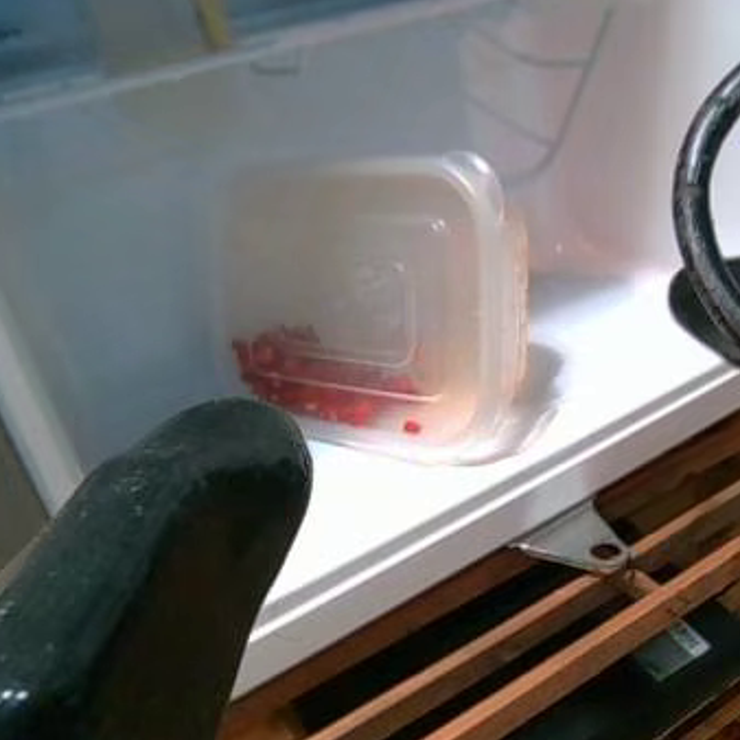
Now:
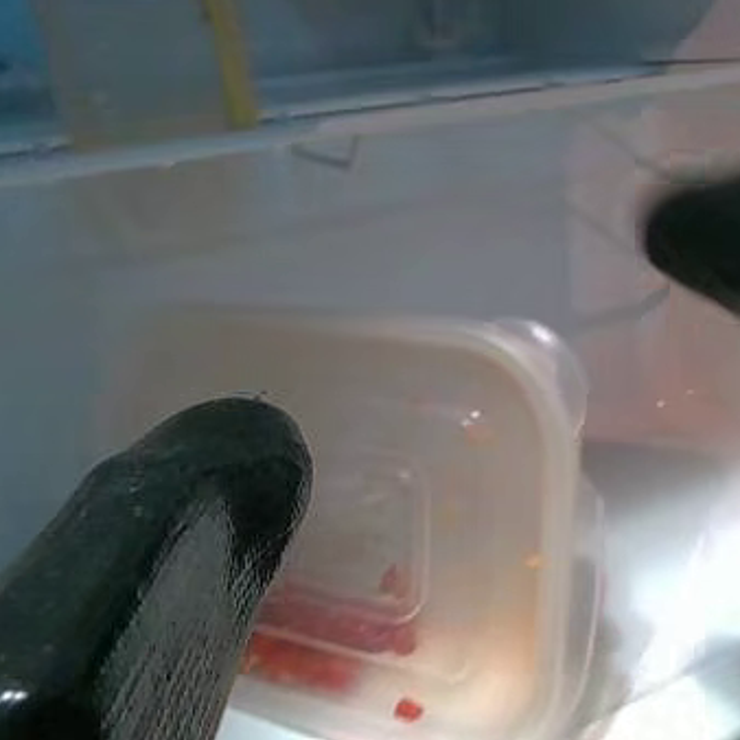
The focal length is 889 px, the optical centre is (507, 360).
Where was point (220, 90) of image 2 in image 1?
[203, 26]
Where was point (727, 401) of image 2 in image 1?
[607, 233]
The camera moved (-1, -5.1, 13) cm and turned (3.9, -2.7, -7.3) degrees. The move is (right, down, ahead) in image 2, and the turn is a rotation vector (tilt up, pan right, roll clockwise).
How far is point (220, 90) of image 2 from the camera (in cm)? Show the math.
Same point in image 1: (203, 26)
Lens distortion: small
Corrected for the turn = (203, 26) rotated by (-3.9, 2.7, 7.3) degrees = (295, 66)
Shift in x = 295 − 220 = 75 px
Pixels from centre = 295 − 507 = -212 px
Depth = (focal length × move right − pixels from centre × move ahead) ÷ shift = (889 × (-1) − (-212) × 13) ÷ 75 = (-889 − (-2756)) ÷ 75 = 1867 ÷ 75 = 24.9 cm
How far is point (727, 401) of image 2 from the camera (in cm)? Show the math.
Same point in image 1: (607, 233)
Lens distortion: small
Corrected for the turn = (607, 233) rotated by (-3.9, 2.7, 7.3) degrees = (660, 310)
Shift in y = 310 − 401 = -91 px
Pixels from centre = 310 − 360 = -50 px
Depth = (focal length × move down − pixels from centre × move ahead) ÷ shift = (889 × (-5.1) − (-50) × 13) ÷ (-91) = (-4533.9 − (-650)) ÷ (-91) = -3883.9 ÷ (-91) = 42.7 cm
